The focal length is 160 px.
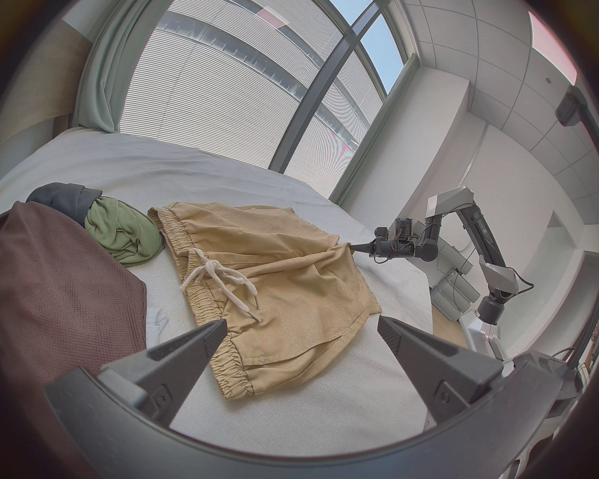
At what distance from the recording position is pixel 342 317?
0.834 ft

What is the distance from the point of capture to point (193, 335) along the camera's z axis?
6.1cm

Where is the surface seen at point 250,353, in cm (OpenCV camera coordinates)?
(-5.1, 12.0, 14.5)

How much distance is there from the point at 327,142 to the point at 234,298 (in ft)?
5.969

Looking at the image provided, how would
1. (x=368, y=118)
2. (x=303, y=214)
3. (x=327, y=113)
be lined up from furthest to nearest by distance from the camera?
(x=368, y=118) > (x=327, y=113) > (x=303, y=214)

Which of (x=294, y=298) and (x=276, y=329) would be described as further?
(x=294, y=298)

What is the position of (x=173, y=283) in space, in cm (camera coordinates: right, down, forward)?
(-16.3, 5.7, 17.2)

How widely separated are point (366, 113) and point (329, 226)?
1868 millimetres

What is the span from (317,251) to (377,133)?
210.7cm

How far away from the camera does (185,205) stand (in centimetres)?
25.0

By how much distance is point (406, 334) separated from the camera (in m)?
0.064

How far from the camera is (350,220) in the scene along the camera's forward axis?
44.14 inches

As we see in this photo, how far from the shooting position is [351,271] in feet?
1.346

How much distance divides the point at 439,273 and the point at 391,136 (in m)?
2.151

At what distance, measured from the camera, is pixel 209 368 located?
121 mm

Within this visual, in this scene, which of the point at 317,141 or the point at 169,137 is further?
the point at 317,141

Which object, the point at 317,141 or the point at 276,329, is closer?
the point at 276,329

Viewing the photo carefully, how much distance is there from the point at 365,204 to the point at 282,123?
4.530ft

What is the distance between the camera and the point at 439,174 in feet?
6.053

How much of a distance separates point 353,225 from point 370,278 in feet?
1.912

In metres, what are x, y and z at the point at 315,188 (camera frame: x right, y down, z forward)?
(0.195, -0.623, 1.891)

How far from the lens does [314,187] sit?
6.157ft

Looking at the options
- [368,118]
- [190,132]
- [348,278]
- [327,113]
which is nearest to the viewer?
[348,278]
